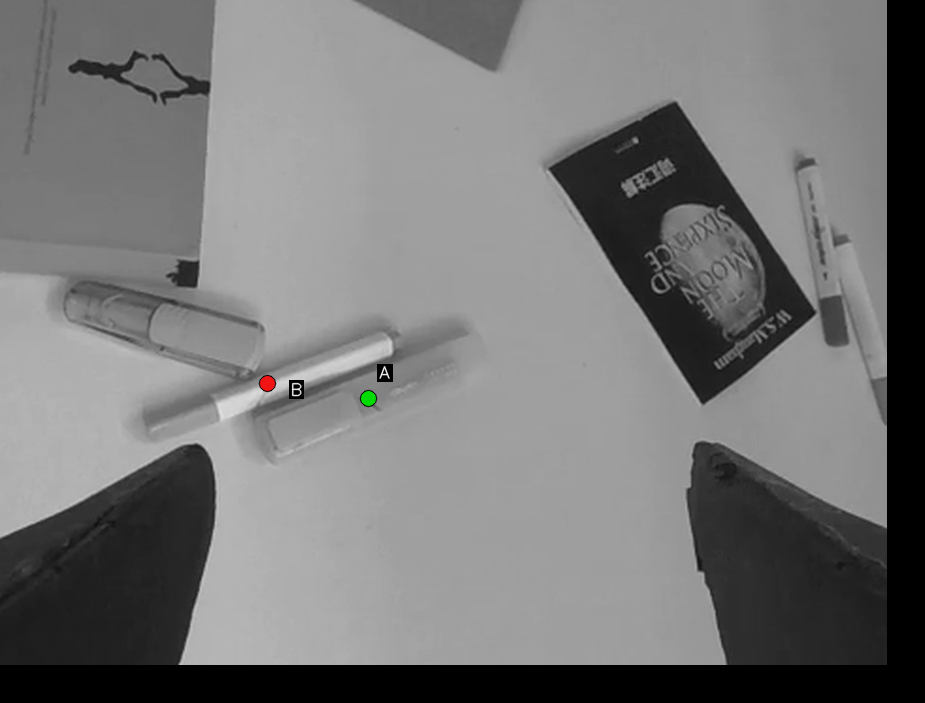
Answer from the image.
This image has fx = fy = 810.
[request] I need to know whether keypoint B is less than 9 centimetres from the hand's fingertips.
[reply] no
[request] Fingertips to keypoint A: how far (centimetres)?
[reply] 23.0 centimetres
